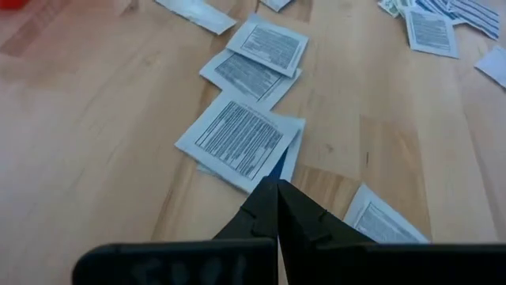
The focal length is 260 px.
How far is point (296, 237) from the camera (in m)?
0.073
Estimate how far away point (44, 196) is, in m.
0.111
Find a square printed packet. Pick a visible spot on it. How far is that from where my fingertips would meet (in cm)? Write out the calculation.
Where the fingertips would meet: pixel (279, 189), depth ≈ 11.0 cm
Square printed packet: pixel (241, 138), depth ≈ 14.3 cm
Ahead = object depth − fingertip depth = 14.3 − 11.0 = 3.3 cm
Right of the fingertips ≈ -1.8 cm
Down from the fingertips ≈ -2.2 cm
Distance = √(ahead² + right² + down²) = √(3.3² + (-1.8)² + (-2.2)²) = 4.4 cm
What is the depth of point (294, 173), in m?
0.140
